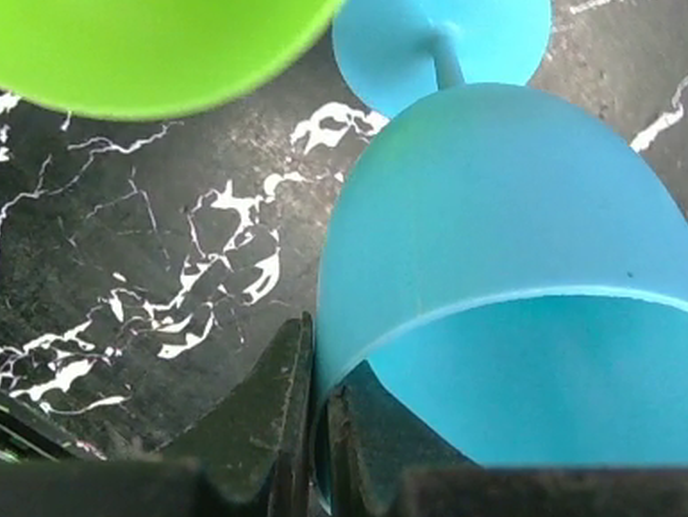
> Is the separation between the spot at pixel x=578, y=381 and the camera under 0.2 m? Return a boolean.
true
> What's the range from the camera to the spot at pixel x=311, y=299? (Unit: m)
approx. 0.321 m
> How far is it from the spot at pixel x=397, y=186 over to the spot at pixel x=49, y=95? (Unit: m)
approx. 0.061 m
> Answer this for the image: the spot at pixel x=49, y=95 closer to the camera than the spot at pixel x=67, y=142? Return a boolean.
true
